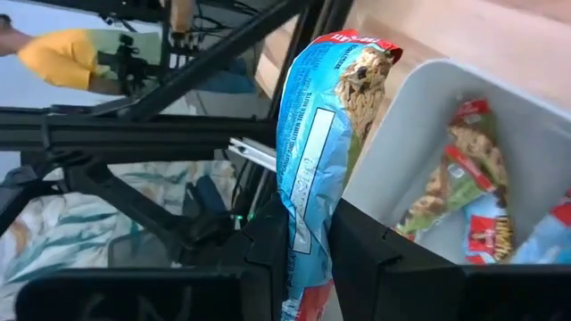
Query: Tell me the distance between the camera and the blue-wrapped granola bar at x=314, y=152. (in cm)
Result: approximately 8.5 cm
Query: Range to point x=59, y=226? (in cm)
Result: approximately 213.5 cm
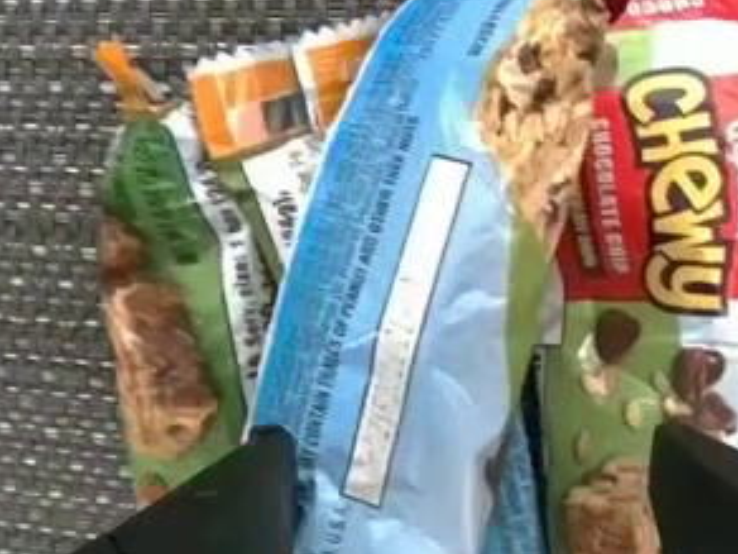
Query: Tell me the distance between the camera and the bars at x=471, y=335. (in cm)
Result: approximately 9.9 cm
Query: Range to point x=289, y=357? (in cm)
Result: approximately 10.7 cm
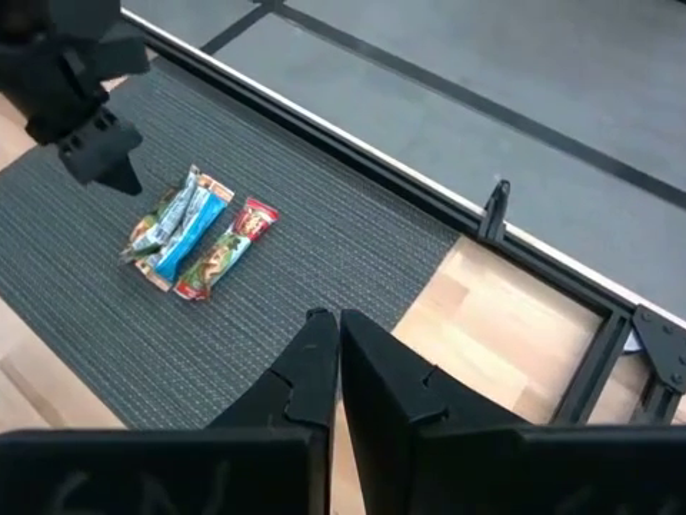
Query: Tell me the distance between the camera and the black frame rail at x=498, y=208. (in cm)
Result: approximately 49.0 cm
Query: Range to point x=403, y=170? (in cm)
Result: approximately 53.5 cm
